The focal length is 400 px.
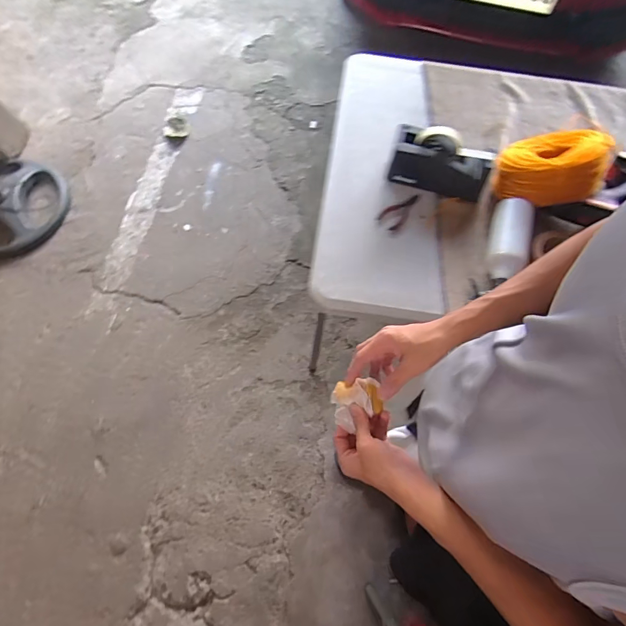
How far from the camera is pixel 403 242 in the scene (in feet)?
2.67

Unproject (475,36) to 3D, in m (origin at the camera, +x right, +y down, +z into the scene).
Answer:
(0.791, -1.348, 1.952)

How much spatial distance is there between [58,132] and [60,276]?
0.81 m

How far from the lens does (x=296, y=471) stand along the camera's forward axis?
133.6 cm

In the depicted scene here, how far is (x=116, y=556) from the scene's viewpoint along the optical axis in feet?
4.03

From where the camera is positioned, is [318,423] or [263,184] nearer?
[318,423]

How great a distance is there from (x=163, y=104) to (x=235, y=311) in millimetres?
1228

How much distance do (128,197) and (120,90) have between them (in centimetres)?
62.4

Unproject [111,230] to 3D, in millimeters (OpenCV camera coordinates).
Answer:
(-864, -351, 1715)

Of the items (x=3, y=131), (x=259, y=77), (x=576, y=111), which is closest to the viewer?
(x=576, y=111)

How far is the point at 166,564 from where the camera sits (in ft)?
4.04

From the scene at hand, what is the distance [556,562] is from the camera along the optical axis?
23.9cm

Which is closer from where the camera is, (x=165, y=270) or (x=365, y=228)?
(x=365, y=228)

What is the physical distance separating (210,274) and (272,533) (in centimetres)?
96.2

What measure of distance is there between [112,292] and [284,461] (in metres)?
0.93

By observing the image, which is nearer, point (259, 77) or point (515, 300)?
point (515, 300)

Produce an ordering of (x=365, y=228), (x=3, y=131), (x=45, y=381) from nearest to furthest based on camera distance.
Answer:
(x=365, y=228)
(x=45, y=381)
(x=3, y=131)

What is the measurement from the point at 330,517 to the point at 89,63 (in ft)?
8.21

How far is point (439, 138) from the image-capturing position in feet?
2.56

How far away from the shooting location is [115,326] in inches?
59.84

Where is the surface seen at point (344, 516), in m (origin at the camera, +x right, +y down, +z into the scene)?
(0.103, 0.656, 1.292)

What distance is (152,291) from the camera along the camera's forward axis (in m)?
1.58

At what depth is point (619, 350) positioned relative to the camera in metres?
0.21
